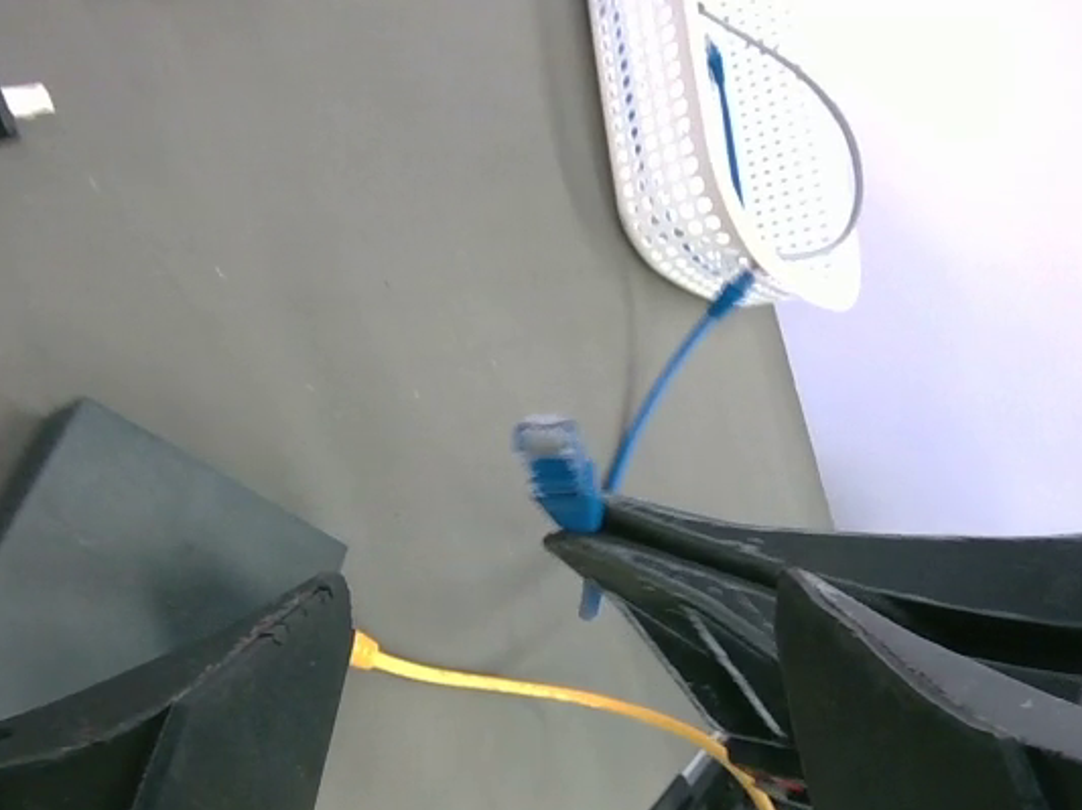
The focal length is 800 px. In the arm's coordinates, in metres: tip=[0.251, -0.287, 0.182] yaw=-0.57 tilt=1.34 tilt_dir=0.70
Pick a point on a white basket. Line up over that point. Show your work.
White basket: pixel (687, 218)
Where the gripper would land: (158, 654)
Error right in the picture ≈ 0.244 m
Error up in the picture ≈ 0.276 m
Picture right, in the arm's axes = (cos(yaw), sin(yaw)) = (cos(-0.57), sin(-0.57)) = (0.842, -0.540)
Picture up, in the arm's axes = (-sin(yaw), cos(yaw)) = (0.540, 0.842)
Move = error right * picture right + error up * picture up = 0.244 * (0.842, -0.540) + 0.276 * (0.540, 0.842) = (0.354, 0.101) m
New position = tip + move = (0.251, -0.287) + (0.354, 0.101) = (0.605, -0.186) m
Length of the move = sqrt(0.354^2 + 0.101^2) = 0.368 m
Already lined up (within 0.02 m)? 0.368 >= 0.02, so no
